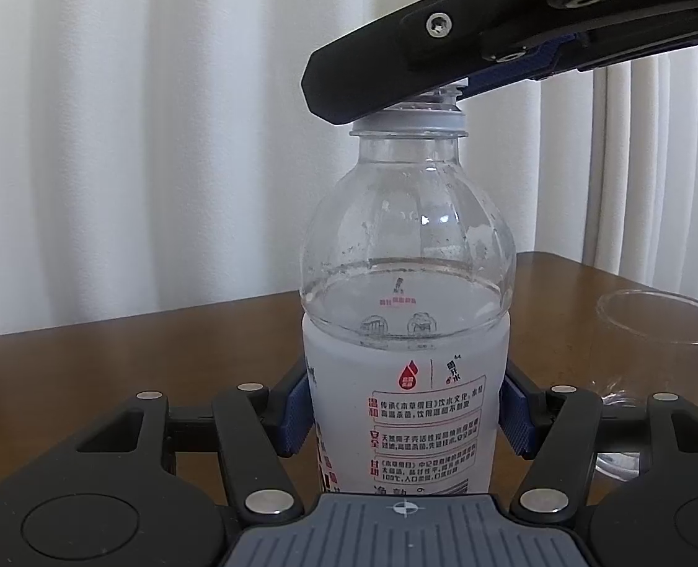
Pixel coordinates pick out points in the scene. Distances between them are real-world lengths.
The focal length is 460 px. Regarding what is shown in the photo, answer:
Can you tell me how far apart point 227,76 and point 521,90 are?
37.6 cm

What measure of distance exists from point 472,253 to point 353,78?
4.7cm

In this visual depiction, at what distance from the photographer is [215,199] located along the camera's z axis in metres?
0.45

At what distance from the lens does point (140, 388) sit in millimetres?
299

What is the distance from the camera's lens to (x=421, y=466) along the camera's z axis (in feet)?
0.36

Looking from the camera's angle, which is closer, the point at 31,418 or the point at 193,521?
the point at 193,521

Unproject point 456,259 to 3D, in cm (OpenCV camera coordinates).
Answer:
(2.4, -0.5, 10.2)

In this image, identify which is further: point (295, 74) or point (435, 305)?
point (295, 74)

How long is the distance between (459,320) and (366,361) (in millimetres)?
23

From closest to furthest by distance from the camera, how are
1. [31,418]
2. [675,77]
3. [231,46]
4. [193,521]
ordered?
[193,521], [31,418], [231,46], [675,77]

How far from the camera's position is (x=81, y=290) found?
410 mm

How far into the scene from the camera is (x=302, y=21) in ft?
1.43

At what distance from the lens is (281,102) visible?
1.503 feet

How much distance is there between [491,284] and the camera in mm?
105

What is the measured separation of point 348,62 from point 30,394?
330mm

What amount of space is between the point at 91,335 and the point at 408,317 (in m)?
0.37

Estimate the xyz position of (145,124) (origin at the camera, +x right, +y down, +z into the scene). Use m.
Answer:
(-0.211, -0.157, 0.421)

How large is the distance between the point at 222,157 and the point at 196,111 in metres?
0.05

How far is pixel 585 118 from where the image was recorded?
23.63 inches

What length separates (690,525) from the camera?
4.5 cm

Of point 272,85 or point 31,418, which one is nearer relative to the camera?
point 31,418

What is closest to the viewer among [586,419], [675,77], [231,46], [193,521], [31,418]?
[193,521]

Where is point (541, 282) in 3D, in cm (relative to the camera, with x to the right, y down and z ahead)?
(21.5, 0.1, 48.9)
